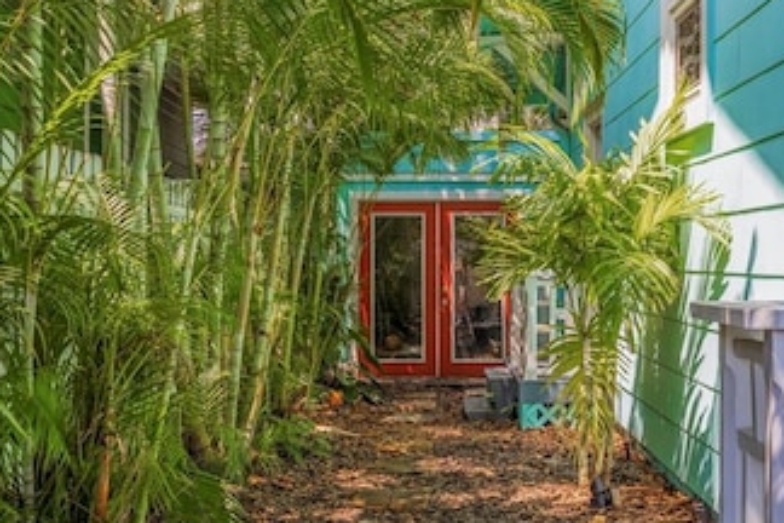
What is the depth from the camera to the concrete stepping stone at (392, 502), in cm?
466.8
